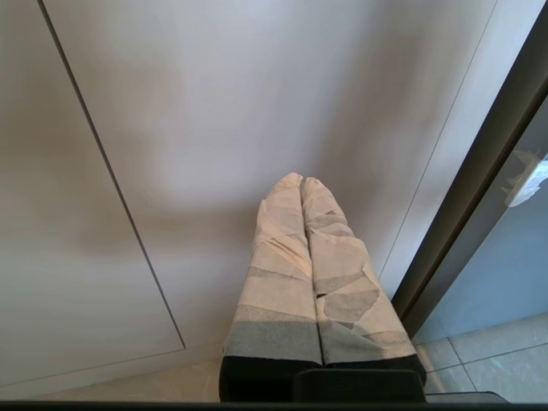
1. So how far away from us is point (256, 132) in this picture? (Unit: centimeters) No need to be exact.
45
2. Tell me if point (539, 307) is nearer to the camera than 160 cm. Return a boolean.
true
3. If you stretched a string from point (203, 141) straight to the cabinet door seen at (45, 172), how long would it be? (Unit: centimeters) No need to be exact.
18
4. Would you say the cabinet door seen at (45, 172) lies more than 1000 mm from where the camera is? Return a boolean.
false
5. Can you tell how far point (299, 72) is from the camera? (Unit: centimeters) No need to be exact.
41
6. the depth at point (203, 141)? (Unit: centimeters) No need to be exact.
44
